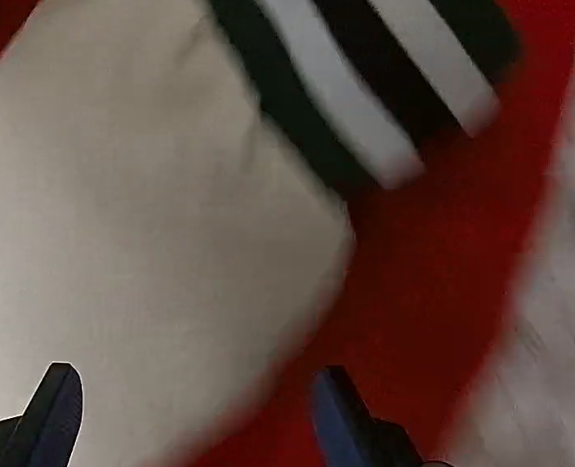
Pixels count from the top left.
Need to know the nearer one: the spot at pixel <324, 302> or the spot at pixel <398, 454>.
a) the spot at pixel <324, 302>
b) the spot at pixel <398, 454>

b) the spot at pixel <398, 454>

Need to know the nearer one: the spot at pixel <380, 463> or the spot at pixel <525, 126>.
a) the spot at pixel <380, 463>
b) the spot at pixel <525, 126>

a) the spot at pixel <380, 463>

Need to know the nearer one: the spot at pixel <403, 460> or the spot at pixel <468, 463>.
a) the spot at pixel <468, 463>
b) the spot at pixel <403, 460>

b) the spot at pixel <403, 460>

